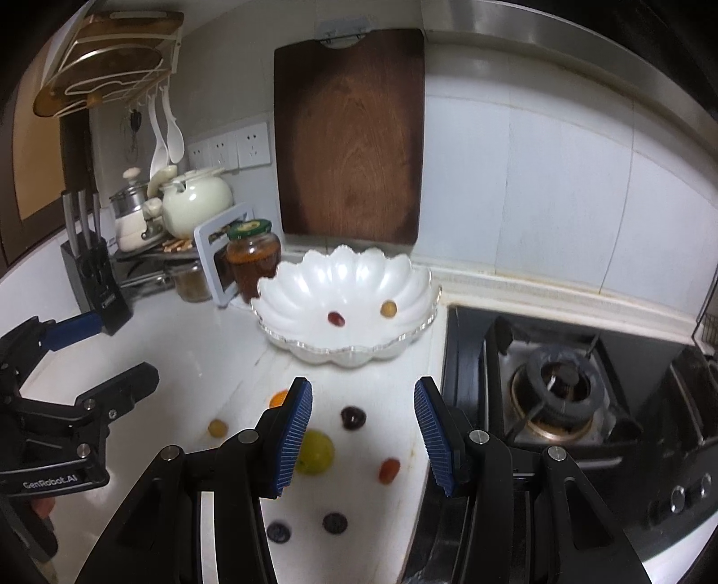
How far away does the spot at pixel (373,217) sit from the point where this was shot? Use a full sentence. The spot at pixel (373,217) appears at a camera distance of 46.6 cm.
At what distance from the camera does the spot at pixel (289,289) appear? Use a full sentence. The distance from the camera to the spot at pixel (289,289) is 47.7 cm.
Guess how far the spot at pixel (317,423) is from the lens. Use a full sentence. The spot at pixel (317,423) has a depth from the camera of 29.8 cm.
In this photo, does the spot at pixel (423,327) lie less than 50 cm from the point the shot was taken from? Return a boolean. True
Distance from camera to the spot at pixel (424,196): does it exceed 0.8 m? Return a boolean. False
